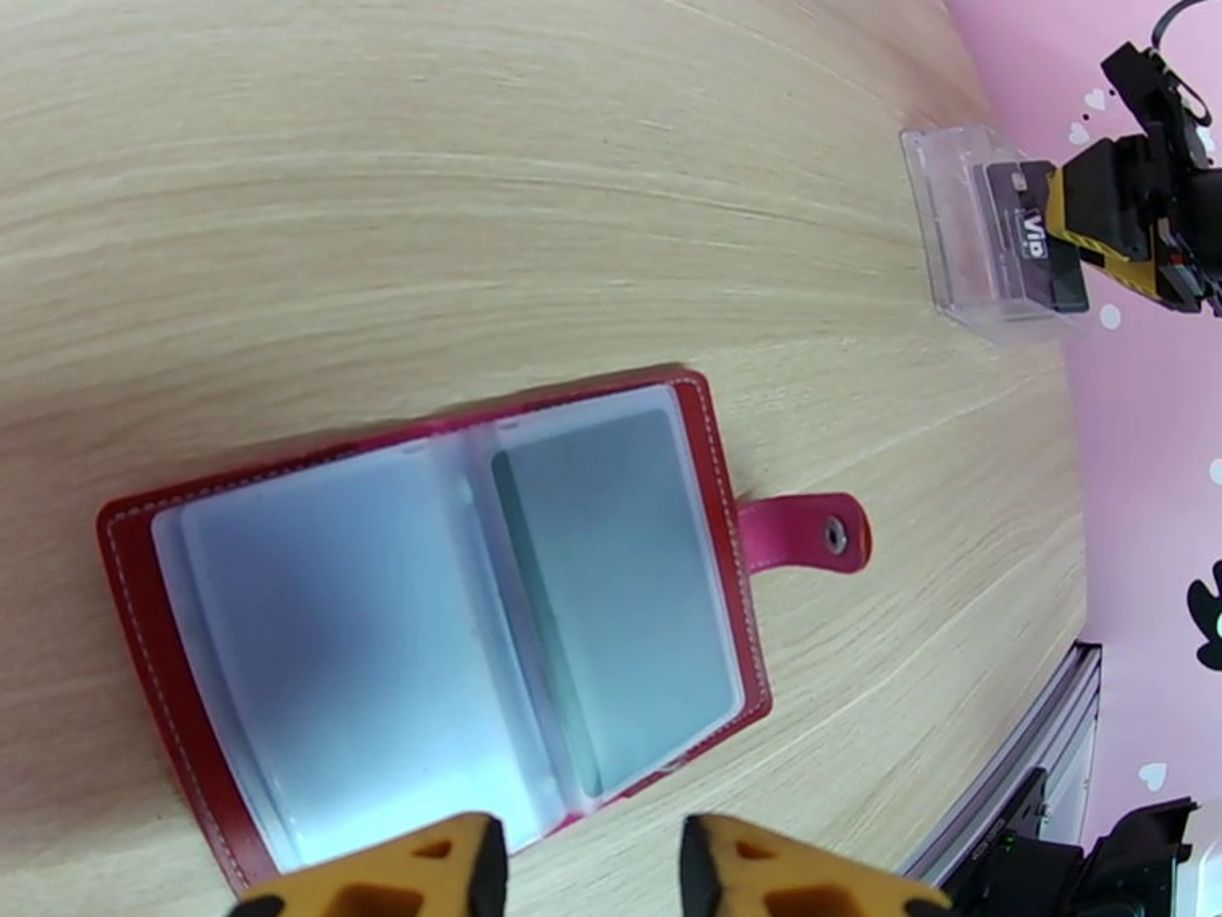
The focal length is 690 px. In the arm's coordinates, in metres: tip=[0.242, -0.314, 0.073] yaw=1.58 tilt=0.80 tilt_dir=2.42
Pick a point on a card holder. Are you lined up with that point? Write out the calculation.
Card holder: pixel (424, 623)
Spot straight below the gripper: (444, 751)
Gap right in the picture ≈ -0.004 m
Gap up in the picture ≈ 0.028 m
Picture right, in the arm's axes = (cos(yaw), sin(yaw)) = (cos(1.58), sin(1.58)) = (-0.009, 1.000)
Picture up, in the arm's axes = (-sin(yaw), cos(yaw)) = (-1.000, -0.009)
Move = gap right * picture right + gap up * picture up = -0.004 * (-0.009, 1.000) + 0.028 * (-1.000, -0.009) = (-0.028, -0.004) m
New position = tip + move = (0.242, -0.314) + (-0.028, -0.004) = (0.214, -0.318) m
Length of the move = sqrt((-0.028)^2 + (-0.004)^2) = 0.028 m
Lined up (within 0.02 m)? 0.028 >= 0.02, so no
